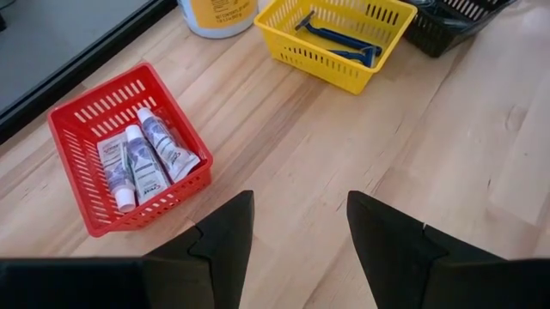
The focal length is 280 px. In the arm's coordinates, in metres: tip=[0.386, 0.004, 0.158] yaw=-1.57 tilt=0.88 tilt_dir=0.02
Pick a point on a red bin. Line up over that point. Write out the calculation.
Red bin: at (129, 154)
Going straight down, the gripper lands at: (293, 269)
Error right in the image ≈ -0.170 m
Error up in the image ≈ 0.110 m
Image right, in the arm's axes = (cos(yaw), sin(yaw)) = (cos(-1.57), sin(-1.57)) = (0.001, -1.000)
Image up, in the arm's axes = (-sin(yaw), cos(yaw)) = (1.000, 0.001)
Move = error right × image right + error up × image up = -0.170 × (0.001, -1.000) + 0.110 × (1.000, 0.001) = (0.110, 0.170) m
Goal = tip + move = (0.386, 0.004) + (0.110, 0.170) = (0.496, 0.174) m
Length of the move = √(0.110² + 0.170²) = 0.202 m
Already lined up (within 0.02 m)? 0.202 ≥ 0.02, so no
